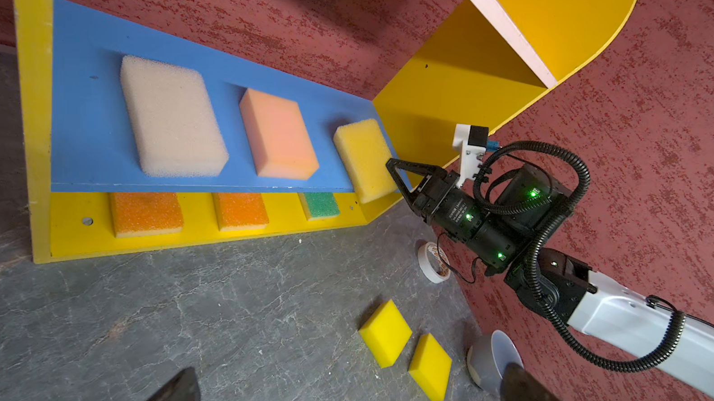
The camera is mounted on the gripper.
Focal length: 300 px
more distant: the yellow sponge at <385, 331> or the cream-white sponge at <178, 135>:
the yellow sponge
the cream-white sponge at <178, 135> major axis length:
11.4 centimeters
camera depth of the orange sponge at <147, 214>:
36.4 centimeters
